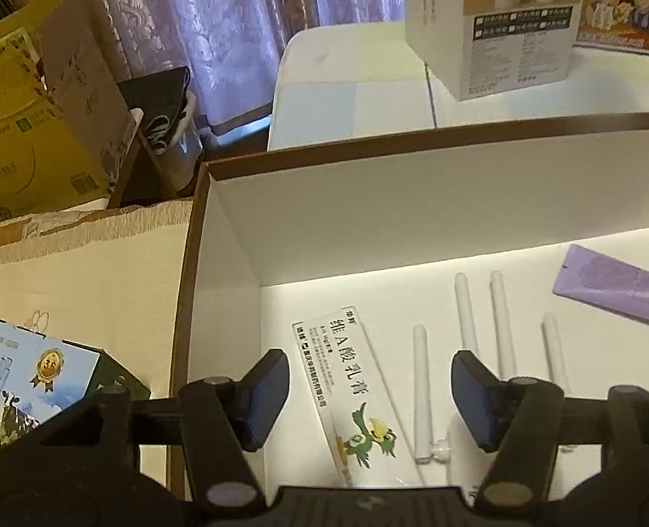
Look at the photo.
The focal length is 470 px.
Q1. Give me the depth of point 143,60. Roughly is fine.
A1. 142 cm

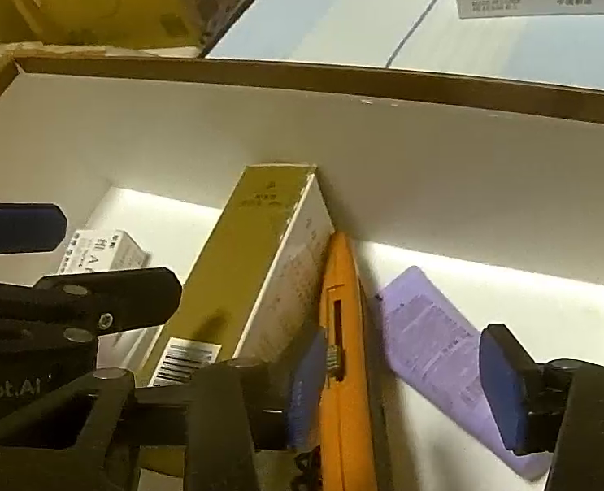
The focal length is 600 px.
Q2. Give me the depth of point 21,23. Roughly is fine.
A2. 126 cm

